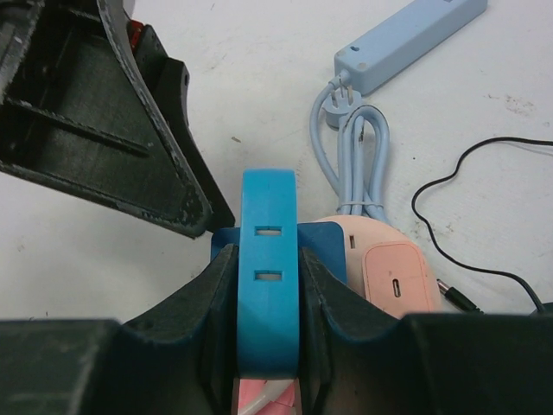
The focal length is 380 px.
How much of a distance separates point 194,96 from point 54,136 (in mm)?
295

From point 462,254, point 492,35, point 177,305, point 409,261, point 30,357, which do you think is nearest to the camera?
point 30,357

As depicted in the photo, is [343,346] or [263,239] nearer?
[343,346]

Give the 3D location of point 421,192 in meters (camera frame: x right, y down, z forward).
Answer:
(0.111, -0.012, 0.288)

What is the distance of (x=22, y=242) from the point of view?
36.3cm

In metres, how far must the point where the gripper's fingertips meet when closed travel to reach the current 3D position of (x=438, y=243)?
0.165

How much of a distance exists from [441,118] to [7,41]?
0.305m

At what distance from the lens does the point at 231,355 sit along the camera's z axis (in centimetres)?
10.5

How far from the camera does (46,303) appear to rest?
31.7 cm

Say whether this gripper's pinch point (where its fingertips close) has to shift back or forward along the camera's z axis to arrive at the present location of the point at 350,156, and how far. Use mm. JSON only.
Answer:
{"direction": "forward", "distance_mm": 142}

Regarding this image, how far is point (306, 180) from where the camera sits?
32.0cm

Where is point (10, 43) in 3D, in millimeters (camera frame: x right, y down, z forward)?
(-91, -56, 126)

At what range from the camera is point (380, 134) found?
30.3cm

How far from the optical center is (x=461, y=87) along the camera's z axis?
1.091ft

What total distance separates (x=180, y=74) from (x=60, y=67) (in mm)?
112

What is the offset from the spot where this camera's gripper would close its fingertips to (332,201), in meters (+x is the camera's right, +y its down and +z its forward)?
(0.049, -0.023, 0.153)

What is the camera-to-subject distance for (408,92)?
1.134 ft

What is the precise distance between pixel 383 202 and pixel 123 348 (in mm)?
272

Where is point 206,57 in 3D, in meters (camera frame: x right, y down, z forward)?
(-0.084, -0.181, 0.450)

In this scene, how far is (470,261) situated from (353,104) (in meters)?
0.162

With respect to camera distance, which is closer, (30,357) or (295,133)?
(30,357)

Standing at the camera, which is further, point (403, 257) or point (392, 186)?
point (392, 186)

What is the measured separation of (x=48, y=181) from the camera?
12.9cm

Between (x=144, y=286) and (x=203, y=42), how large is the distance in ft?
1.043

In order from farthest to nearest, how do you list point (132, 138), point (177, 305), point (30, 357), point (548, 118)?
1. point (548, 118)
2. point (132, 138)
3. point (177, 305)
4. point (30, 357)

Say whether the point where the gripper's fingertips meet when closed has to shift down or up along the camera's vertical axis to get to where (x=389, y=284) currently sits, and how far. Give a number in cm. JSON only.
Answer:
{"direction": "down", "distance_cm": 2.0}

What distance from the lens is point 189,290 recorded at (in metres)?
0.096
